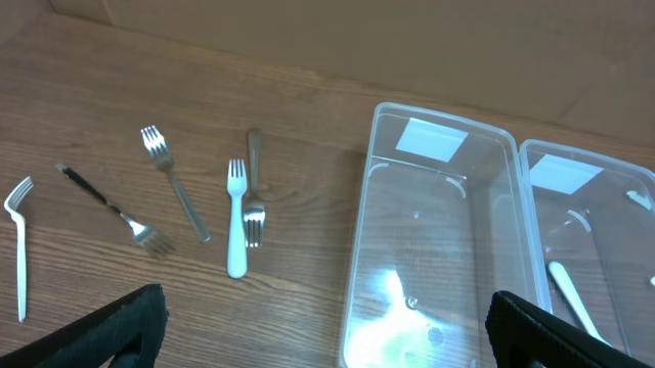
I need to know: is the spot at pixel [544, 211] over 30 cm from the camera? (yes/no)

Yes.

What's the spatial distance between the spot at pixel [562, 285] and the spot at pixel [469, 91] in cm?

33.5 cm.

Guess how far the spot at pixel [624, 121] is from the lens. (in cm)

57.6 cm.

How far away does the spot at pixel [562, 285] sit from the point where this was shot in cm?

43.0 cm.

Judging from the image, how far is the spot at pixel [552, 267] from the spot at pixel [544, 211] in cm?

9.1 cm.

